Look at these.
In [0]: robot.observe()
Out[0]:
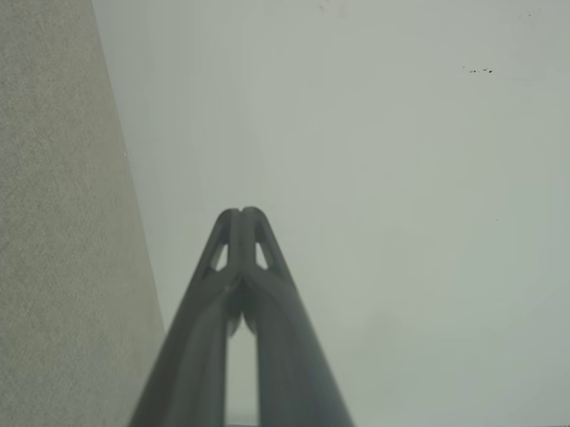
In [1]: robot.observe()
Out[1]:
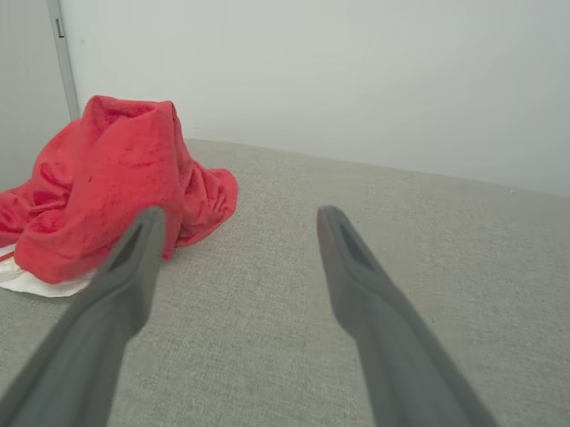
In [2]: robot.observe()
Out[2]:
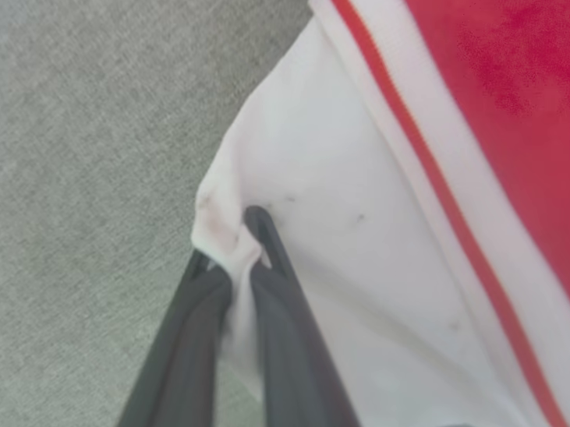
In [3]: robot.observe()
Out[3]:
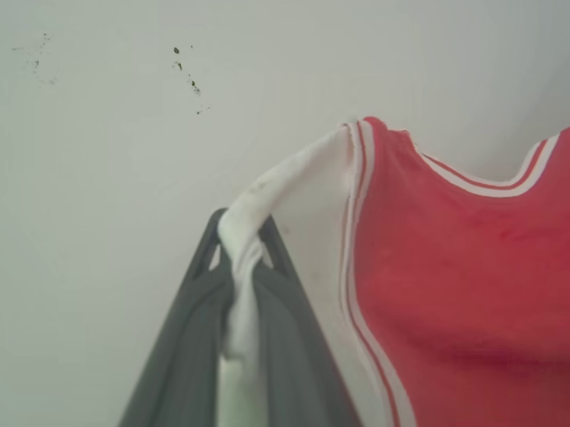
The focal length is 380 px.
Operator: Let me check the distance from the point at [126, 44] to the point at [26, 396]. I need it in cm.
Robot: 29.3
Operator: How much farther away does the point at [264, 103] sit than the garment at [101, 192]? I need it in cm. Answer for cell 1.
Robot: 45.9
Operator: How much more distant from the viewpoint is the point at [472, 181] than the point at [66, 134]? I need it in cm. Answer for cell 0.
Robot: 34.6
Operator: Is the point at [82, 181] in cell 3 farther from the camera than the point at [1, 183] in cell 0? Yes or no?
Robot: Yes.
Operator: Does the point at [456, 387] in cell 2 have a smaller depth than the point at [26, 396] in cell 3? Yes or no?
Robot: Yes.
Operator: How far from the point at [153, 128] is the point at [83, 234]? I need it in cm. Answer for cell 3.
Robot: 10.7
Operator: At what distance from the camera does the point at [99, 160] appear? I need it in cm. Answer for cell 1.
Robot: 24.3
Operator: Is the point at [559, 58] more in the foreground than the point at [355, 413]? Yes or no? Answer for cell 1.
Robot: No.
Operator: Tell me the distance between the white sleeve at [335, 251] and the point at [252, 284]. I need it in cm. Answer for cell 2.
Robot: 3.4
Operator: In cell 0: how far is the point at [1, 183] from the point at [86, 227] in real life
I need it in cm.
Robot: 9.1
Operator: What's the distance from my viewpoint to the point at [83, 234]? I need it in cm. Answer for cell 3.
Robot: 28.3
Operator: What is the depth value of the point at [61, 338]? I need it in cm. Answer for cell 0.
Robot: 23.8
